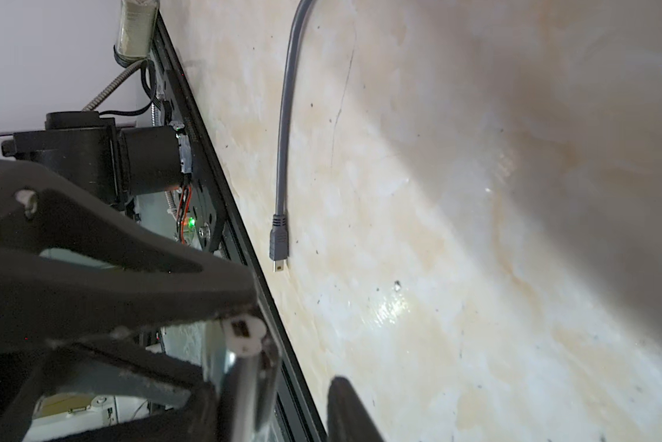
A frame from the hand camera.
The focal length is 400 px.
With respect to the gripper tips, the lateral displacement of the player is 0.008 meters to the left.
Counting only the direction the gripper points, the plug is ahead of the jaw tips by 0.137 meters.
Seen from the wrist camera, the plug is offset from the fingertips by 0.003 meters to the right.
